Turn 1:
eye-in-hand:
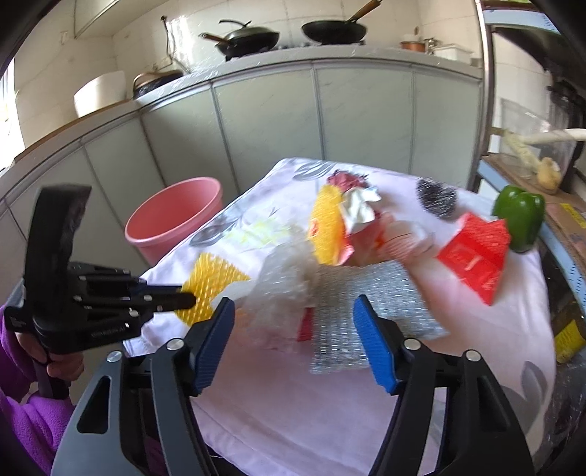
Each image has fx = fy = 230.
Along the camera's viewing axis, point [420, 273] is 8.8 inches out.
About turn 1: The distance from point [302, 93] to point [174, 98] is 21.0 inches.
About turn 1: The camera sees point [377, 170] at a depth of 14.8 inches.
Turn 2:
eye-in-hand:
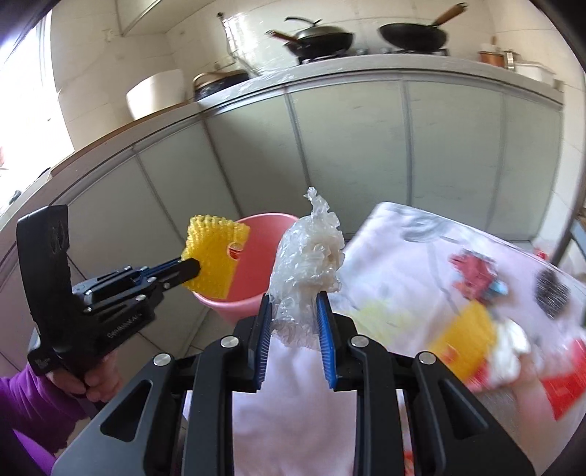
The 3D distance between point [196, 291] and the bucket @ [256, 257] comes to 11.7 inches.
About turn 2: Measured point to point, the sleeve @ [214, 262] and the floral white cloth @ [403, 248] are 10.1 inches apart.
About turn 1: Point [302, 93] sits 28.1 inches from the camera.
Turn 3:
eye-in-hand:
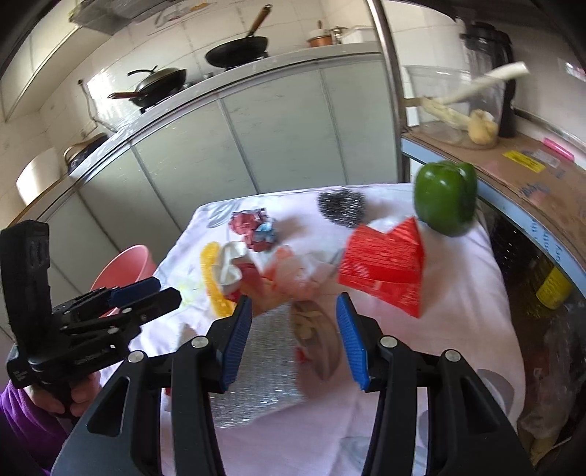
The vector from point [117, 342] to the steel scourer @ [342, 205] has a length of 11.2 inches.
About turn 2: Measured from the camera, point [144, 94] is 27.7 inches away.
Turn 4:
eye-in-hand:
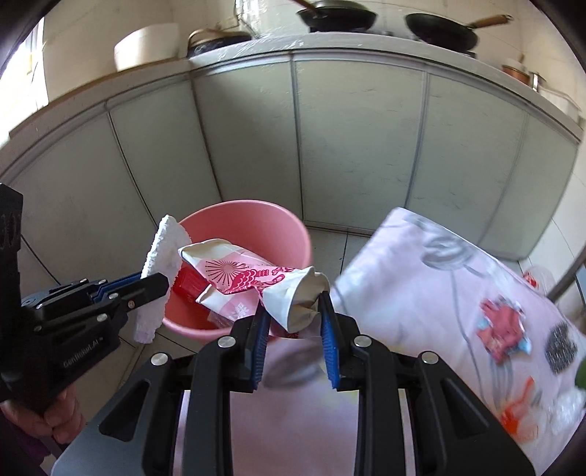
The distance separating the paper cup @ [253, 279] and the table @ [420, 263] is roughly 8.6 inches.
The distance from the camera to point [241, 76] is 22.8 inches.
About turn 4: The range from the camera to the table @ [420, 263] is 9.7 inches.
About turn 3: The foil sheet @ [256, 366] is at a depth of 5.5 inches.
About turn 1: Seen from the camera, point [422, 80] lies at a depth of 24.3 inches.
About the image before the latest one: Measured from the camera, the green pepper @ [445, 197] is 8.1 inches away.
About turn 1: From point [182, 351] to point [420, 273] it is 9.4 inches.
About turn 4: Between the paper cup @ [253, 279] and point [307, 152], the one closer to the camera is the paper cup @ [253, 279].
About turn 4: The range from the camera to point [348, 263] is 34.2 inches.
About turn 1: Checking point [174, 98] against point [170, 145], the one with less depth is point [174, 98].
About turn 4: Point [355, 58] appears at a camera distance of 18.0 inches.
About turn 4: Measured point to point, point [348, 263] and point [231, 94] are 30.0 inches apart.
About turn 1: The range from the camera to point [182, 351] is 2.7 inches.
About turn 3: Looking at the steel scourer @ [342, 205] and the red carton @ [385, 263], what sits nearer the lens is the red carton.
